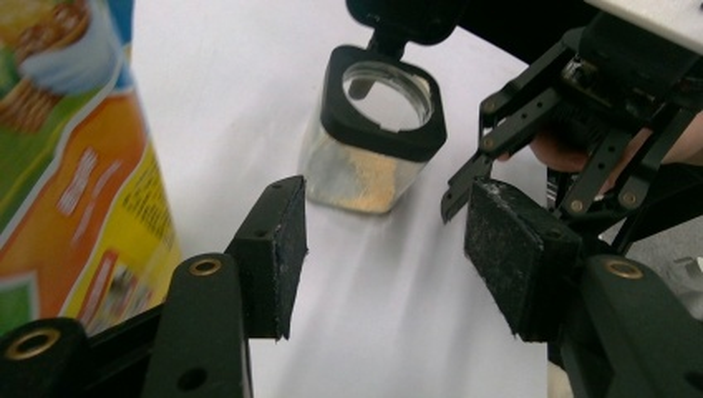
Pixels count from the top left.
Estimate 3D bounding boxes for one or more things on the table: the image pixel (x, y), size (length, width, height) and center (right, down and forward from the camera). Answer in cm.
1. clear jar: [377, 123], [7.2, 7.0, 8.3], [0.6, -3.9, 24.1] cm

